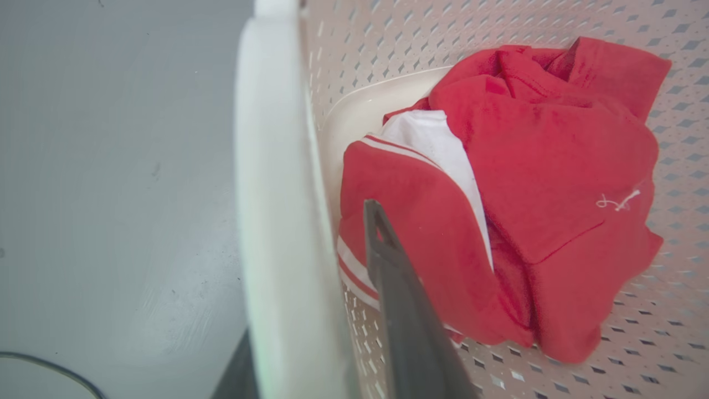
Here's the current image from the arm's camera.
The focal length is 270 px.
(1) Next: the surface at [103, 354] or the surface at [61, 64], which is closer to the camera?
Options: the surface at [103, 354] | the surface at [61, 64]
Solution: the surface at [103, 354]
(2) Next: the surface at [154, 336] or the surface at [164, 26], which is closer to the camera?
Options: the surface at [154, 336] | the surface at [164, 26]
Solution: the surface at [154, 336]
(3) the depth at the surface at [163, 261]?
Options: 19.7 centimetres | 40.1 centimetres
Solution: 40.1 centimetres
(4) What's the distance from my viewpoint to the surface at [105, 228]?
Options: 118.4 centimetres | 68.4 centimetres | 39.5 centimetres | 205.2 centimetres
Solution: 39.5 centimetres
(5) Let me know the depth of the surface at [161, 128].
Options: 58.1 centimetres | 29.5 centimetres | 41.4 centimetres
Solution: 41.4 centimetres
(6) Distance, the surface at [161, 128] to the surface at [105, 228]?
Options: 48.5 centimetres | 10.3 centimetres | 17.3 centimetres | 28.9 centimetres
Solution: 17.3 centimetres
(7) what's the real distance the surface at [154, 336] to the surface at [103, 354]
Options: 2.5 centimetres | 9.7 centimetres | 18.9 centimetres | 4.9 centimetres
Solution: 4.9 centimetres
